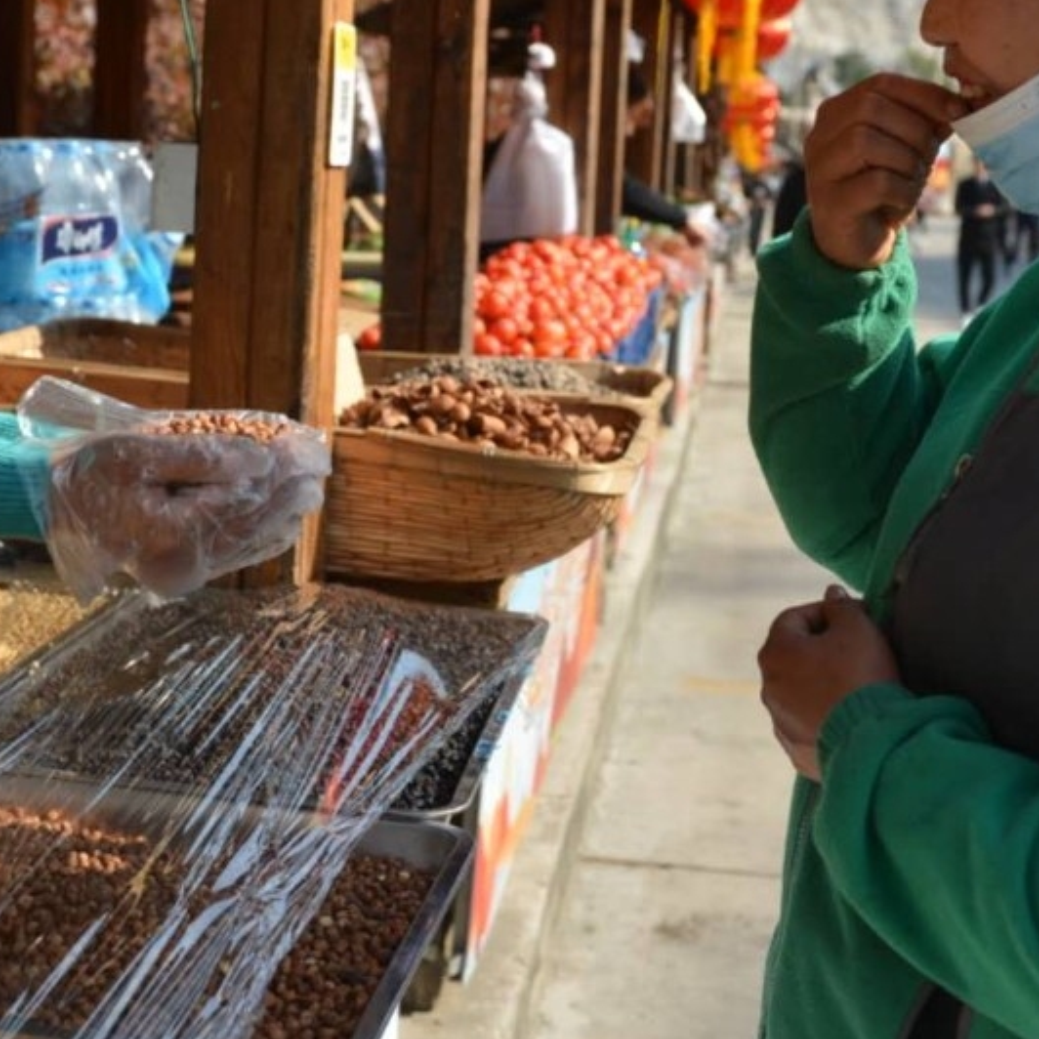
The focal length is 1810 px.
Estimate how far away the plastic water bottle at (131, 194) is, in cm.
482.4
